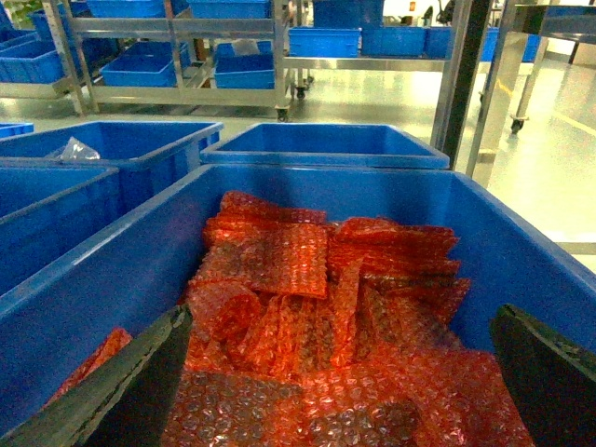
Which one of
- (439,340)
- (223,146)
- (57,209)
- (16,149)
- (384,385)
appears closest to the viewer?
(384,385)

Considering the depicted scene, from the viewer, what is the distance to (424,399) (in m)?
0.227

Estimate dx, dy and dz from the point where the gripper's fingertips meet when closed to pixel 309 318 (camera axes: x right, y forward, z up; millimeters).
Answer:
(-5, 233, -55)

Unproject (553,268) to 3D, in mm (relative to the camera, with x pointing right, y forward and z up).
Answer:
(180, 270, -28)

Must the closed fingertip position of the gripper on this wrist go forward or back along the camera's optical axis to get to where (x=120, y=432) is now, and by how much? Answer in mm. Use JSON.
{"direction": "back", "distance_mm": 34}

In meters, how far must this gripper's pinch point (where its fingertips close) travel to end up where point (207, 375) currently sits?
0.178

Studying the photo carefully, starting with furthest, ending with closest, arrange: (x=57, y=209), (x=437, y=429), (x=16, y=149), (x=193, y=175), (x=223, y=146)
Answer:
(x=16, y=149), (x=223, y=146), (x=193, y=175), (x=57, y=209), (x=437, y=429)

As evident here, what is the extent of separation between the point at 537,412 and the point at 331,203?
1.465 ft

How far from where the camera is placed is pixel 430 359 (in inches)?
10.20

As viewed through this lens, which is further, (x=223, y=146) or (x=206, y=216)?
(x=223, y=146)

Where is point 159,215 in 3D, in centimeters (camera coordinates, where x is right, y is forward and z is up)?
(-14.0, 36.1, 1.5)

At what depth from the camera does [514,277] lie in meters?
0.318

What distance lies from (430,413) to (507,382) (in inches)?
5.62

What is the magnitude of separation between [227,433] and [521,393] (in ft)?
0.551

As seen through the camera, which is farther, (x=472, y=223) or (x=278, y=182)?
(x=278, y=182)

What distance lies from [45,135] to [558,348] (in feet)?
3.183

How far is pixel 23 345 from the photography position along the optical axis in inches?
8.14

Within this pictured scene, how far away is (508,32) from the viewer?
654 millimetres

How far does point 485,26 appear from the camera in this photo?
637 mm

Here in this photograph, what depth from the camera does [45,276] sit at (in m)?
0.229

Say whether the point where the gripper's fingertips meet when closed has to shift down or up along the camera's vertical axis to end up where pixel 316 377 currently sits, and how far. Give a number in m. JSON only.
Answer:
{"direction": "down", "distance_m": 0.078}

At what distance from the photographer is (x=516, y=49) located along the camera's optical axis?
652 millimetres

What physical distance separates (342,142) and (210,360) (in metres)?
0.777

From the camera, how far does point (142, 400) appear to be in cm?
7.4

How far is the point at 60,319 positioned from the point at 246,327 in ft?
0.441

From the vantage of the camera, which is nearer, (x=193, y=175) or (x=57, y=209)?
(x=57, y=209)

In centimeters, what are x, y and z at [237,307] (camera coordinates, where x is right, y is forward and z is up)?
(-5.8, 31.7, -6.5)
